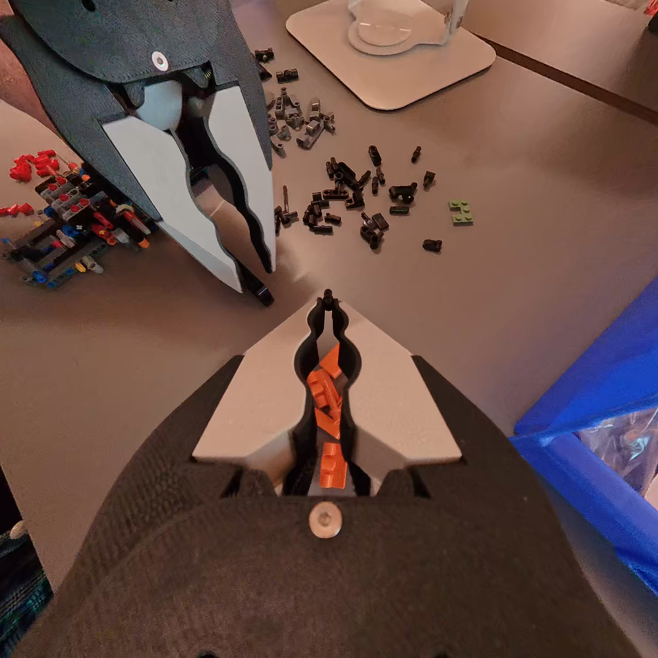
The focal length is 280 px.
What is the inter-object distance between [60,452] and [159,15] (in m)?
0.24

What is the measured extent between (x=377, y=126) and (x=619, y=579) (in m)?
0.38

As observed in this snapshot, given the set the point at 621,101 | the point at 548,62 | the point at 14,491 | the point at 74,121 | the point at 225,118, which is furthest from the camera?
the point at 548,62

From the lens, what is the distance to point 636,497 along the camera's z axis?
115mm

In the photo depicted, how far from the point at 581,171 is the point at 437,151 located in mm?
125

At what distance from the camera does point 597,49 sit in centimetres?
30.6

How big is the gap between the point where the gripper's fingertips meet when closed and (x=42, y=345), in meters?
0.23

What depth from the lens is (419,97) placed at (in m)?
0.29

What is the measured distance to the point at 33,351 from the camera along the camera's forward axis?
208mm

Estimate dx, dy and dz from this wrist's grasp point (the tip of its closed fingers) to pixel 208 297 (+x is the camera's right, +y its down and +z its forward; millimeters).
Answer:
(-96, -10, 66)

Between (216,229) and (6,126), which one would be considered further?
(6,126)

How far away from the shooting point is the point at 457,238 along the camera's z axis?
227mm

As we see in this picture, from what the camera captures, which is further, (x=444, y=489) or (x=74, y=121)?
(x=74, y=121)

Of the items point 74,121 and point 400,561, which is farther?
point 74,121

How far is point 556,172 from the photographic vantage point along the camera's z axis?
0.807 feet

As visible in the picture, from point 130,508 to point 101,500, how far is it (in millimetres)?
169

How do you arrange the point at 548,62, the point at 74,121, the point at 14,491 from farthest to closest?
the point at 548,62, the point at 14,491, the point at 74,121

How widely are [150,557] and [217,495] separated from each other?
0.044 feet

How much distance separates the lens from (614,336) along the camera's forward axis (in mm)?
164

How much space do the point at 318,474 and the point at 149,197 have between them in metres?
0.18

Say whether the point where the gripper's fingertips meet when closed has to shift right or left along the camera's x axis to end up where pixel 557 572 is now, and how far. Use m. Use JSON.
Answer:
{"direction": "right", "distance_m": 0.038}

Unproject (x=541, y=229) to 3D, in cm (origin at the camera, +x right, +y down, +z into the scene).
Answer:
(17.4, -8.1, 22.6)

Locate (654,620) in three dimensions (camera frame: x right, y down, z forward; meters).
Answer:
(0.163, 0.146, 0.138)

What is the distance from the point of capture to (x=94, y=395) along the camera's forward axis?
0.636 feet

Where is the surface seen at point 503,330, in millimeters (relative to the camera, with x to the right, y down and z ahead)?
(124, 1, 197)

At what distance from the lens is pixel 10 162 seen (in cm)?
28.4

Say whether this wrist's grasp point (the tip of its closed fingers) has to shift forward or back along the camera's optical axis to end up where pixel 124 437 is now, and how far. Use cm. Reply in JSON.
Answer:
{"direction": "forward", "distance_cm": 3.0}
